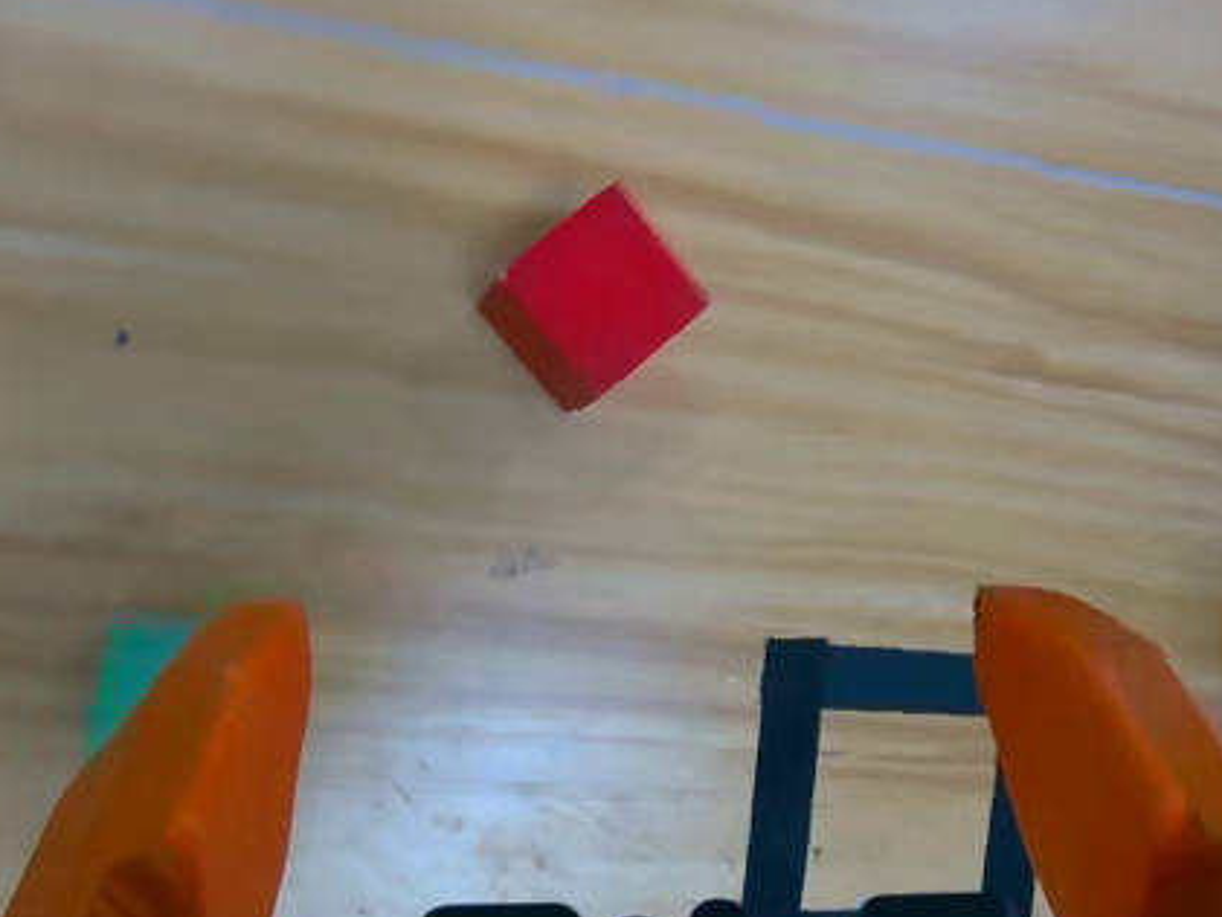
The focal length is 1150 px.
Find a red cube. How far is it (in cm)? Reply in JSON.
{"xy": [599, 291], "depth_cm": 28.8}
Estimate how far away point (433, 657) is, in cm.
32.3
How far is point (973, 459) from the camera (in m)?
0.36
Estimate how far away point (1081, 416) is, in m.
0.36
